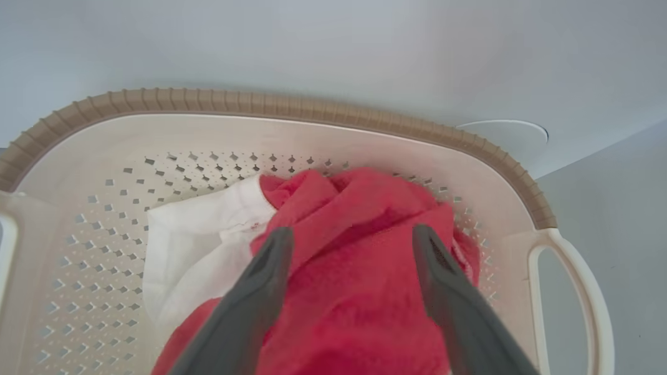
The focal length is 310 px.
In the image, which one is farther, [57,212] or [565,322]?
[565,322]

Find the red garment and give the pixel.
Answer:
[353,316]

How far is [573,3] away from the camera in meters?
0.119

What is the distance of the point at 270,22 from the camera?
0.470 feet

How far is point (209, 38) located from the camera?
0.149 m

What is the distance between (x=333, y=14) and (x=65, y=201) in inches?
8.27

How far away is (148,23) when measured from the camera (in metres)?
0.142

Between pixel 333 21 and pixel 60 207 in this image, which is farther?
pixel 60 207

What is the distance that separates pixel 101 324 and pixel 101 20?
0.229 m

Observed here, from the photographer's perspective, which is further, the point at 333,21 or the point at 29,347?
the point at 29,347

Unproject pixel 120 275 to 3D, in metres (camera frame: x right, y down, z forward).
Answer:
(-0.176, 0.073, 0.258)

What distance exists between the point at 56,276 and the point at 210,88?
0.553 feet

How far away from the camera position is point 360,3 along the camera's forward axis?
13.3cm

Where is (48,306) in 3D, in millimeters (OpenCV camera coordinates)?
(-187, 79, 202)

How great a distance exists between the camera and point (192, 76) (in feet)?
0.540

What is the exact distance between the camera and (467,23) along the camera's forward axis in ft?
0.441

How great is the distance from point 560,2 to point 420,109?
0.093 m

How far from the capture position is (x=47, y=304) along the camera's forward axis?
201mm
